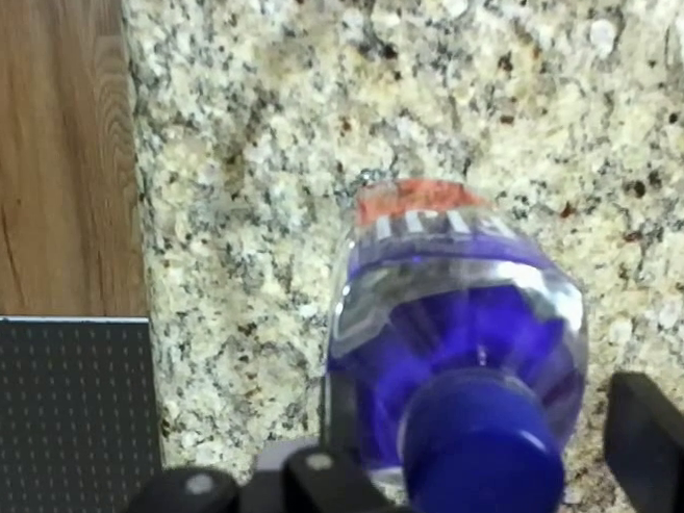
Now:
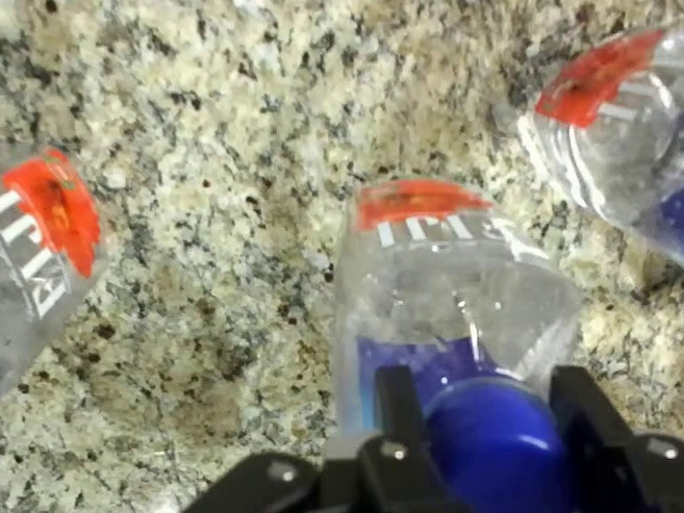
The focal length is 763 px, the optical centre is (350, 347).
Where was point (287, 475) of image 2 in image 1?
on the gripper
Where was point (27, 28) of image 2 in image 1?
hidden
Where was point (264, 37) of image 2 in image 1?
out of view
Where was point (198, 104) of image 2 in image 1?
hidden
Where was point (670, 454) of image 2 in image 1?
on the gripper
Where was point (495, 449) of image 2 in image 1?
moved
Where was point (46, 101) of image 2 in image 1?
hidden
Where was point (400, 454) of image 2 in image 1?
on the gripper
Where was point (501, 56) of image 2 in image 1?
out of view
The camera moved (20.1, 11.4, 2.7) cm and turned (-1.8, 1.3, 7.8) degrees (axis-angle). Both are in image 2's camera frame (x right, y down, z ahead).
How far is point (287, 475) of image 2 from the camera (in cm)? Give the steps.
Same point in image 1: it moves with the camera, so can't triangulate
Depth: about 11.8 cm
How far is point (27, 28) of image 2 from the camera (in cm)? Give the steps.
Same point in image 1: hidden, so can't triangulate
Depth: about 30.1 cm
